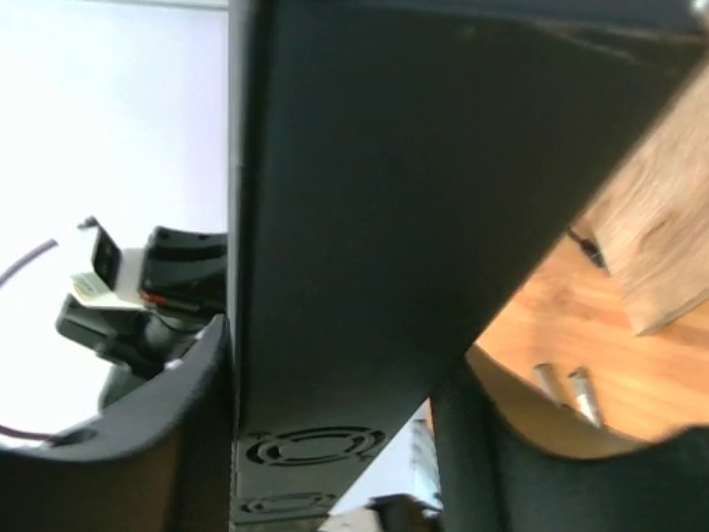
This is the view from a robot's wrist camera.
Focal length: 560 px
is the spot at (675, 473) nearer to camera compared to the spot at (462, 409)
True or false?
=> True.
What's the distance from my viewpoint to the spot at (409, 483), in inches?
=> 41.0 in.
Between the spot at (371, 514) and the spot at (17, 53), how much farther out is the latter, in inches?
=> 6.3 in.
Looking at this photo, what's the depth of the spot at (210, 53), in inches?
=> 35.9 in.
How far off is the spot at (436, 367) from whoever took this picture, in inches?
=> 4.2 in.
